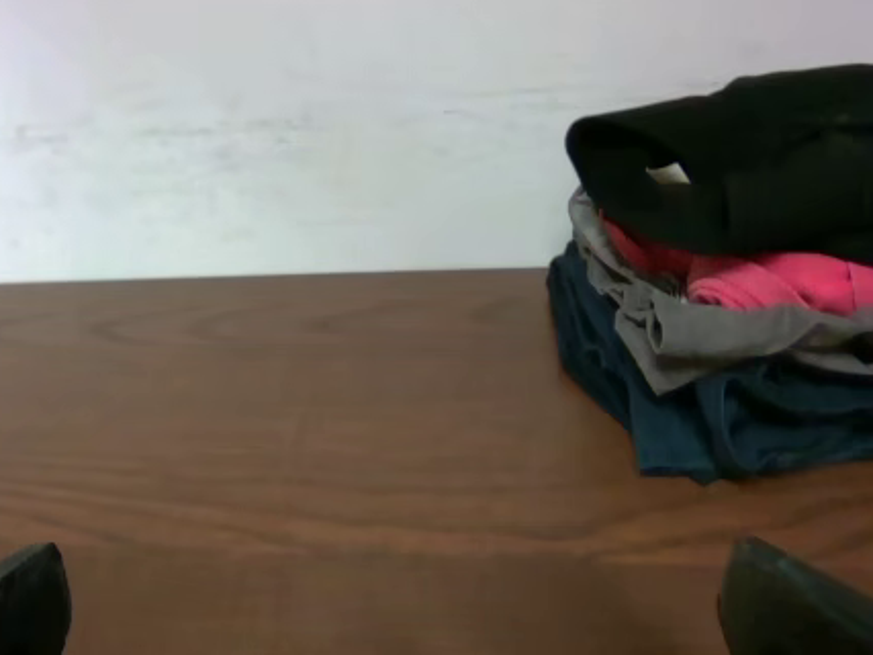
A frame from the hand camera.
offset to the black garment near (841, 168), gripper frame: 22 centimeters right, 2 centimeters up and 27 centimeters forward
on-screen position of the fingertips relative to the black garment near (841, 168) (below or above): below
